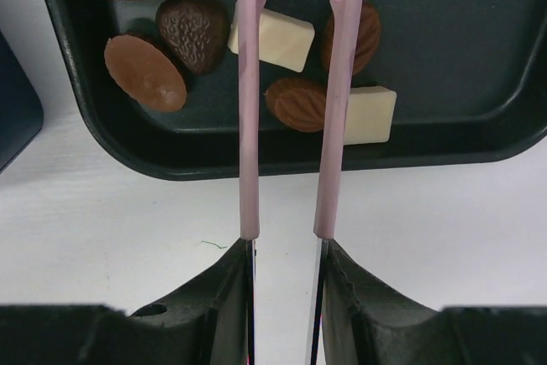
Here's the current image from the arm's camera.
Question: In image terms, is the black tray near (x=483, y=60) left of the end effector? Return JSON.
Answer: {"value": false}

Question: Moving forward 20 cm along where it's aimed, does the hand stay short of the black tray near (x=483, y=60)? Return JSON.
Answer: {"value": false}

